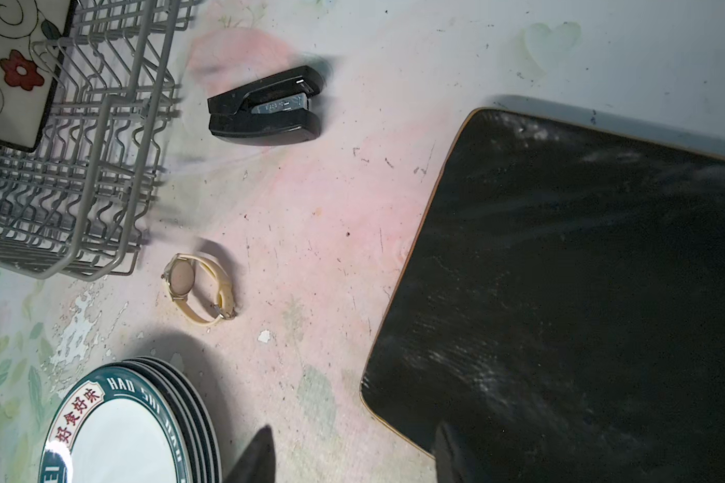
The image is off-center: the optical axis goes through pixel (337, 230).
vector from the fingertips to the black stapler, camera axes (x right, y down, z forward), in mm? (-71, -147, 193)
